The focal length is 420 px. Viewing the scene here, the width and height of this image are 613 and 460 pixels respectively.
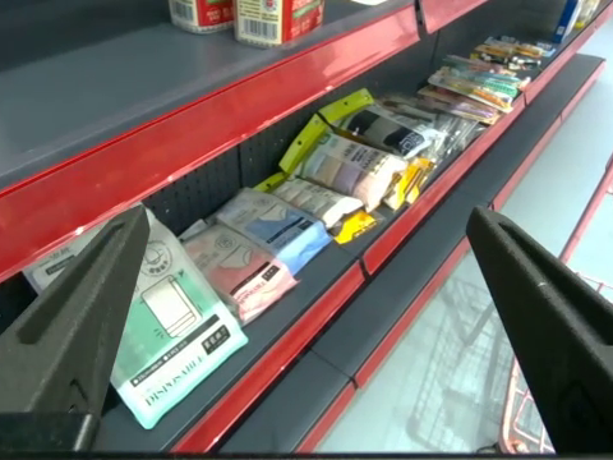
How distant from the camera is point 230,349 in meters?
0.579

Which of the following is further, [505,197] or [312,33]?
[505,197]

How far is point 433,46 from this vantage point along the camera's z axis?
1.230 metres

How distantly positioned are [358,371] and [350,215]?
424 millimetres

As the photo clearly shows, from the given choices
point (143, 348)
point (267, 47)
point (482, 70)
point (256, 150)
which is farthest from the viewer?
point (482, 70)

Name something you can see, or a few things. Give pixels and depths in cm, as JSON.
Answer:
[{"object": "shelf", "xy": [190, 128], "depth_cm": 27.2}]

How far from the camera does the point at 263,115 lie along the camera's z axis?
1.041ft

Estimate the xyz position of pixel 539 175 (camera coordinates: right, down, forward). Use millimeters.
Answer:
(978, -228, 1837)

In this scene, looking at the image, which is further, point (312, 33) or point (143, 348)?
point (143, 348)

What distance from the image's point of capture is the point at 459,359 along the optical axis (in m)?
1.175

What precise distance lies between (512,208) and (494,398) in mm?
837

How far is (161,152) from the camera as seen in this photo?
0.850ft

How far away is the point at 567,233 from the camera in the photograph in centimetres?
162.1

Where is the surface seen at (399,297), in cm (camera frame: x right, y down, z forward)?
(24.6, 18.1, 114.5)

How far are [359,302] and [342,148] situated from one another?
44.8cm

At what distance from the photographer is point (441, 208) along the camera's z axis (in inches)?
54.29

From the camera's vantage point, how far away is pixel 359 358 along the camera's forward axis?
102.3 cm

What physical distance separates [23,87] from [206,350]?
0.388 meters
